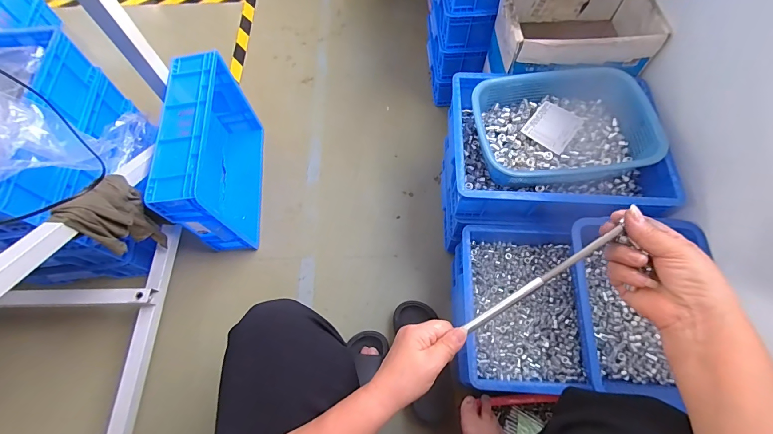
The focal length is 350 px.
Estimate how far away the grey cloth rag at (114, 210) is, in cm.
67.0
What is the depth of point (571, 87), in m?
0.675
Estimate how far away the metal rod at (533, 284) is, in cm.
37.8
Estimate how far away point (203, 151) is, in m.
0.816
